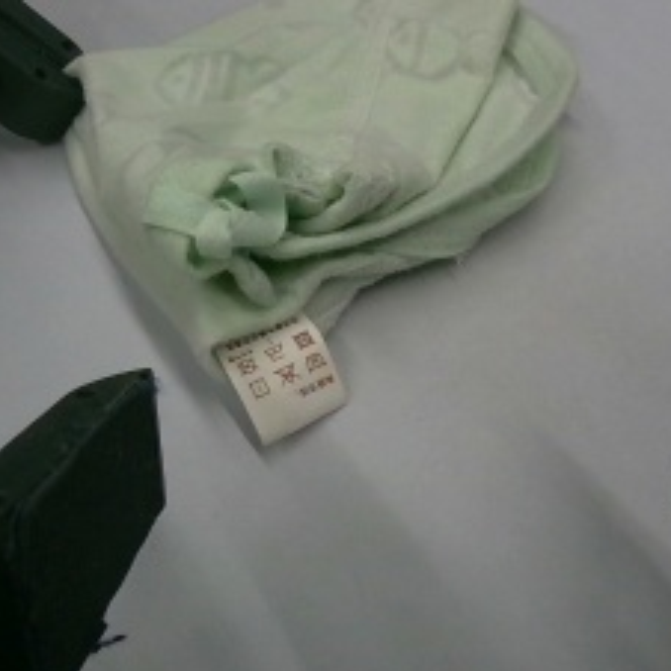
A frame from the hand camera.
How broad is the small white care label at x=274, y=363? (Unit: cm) 2.0 centimeters
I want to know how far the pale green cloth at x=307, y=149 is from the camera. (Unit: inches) 5.6 inches
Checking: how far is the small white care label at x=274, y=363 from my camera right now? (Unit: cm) 13.0 centimeters
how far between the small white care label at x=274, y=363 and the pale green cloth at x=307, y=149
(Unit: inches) 1.9 inches
